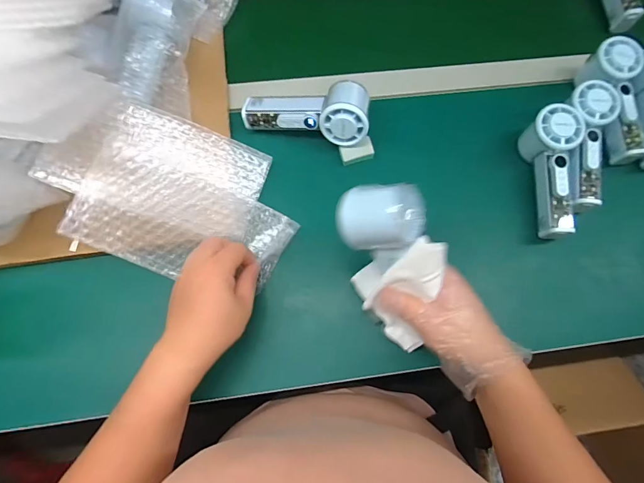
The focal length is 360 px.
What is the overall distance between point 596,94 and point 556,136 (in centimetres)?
8.2

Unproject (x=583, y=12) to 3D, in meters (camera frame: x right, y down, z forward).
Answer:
(0.451, -0.370, 0.528)

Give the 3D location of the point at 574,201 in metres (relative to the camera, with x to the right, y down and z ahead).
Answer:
(0.318, -0.048, 0.386)

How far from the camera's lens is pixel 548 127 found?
0.39m

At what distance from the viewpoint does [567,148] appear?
0.38m

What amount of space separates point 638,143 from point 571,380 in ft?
2.70

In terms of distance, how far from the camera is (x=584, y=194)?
1.268ft

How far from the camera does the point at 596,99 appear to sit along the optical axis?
38.7cm

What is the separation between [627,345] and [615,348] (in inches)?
1.44

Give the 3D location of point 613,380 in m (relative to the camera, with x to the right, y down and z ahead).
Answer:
(0.757, 0.342, 0.790)

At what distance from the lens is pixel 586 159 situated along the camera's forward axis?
1.264ft

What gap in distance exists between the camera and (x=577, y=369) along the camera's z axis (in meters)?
0.91

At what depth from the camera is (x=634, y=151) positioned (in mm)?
396

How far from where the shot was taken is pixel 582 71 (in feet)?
1.42

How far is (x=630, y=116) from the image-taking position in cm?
39.0
